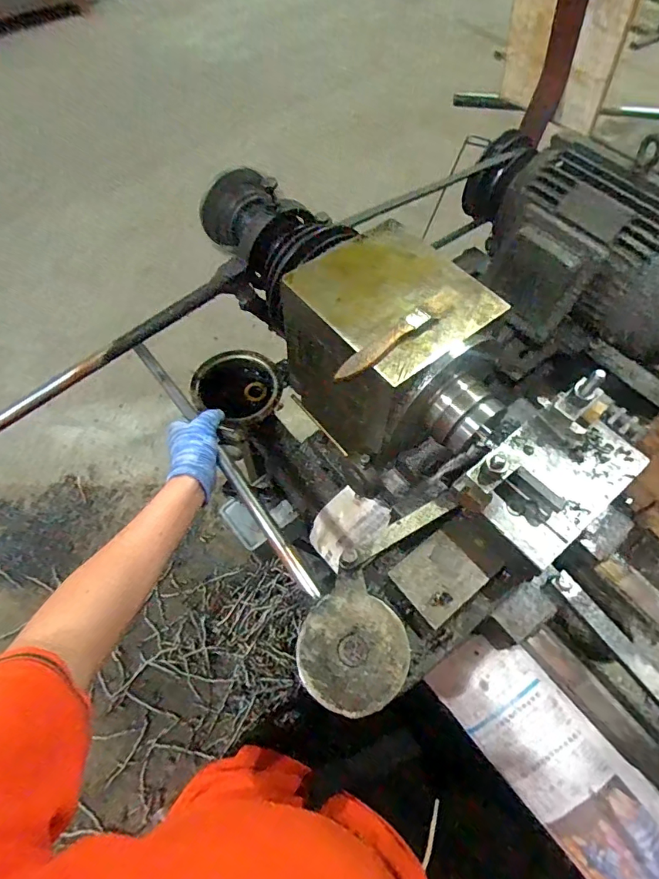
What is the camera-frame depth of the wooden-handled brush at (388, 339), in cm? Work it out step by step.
Edge pixels: (334, 381), (457, 293)
Actual size parallel to the image plane: about 13.7 cm
Size in pixels = sqrt((457 - 334)^2 + (381 - 293)^2) = 151 px
Focal length: about 460 px
Depth = focal length * actual size / size in pixels = 460 * 13.7 / 151 = 41.7 cm
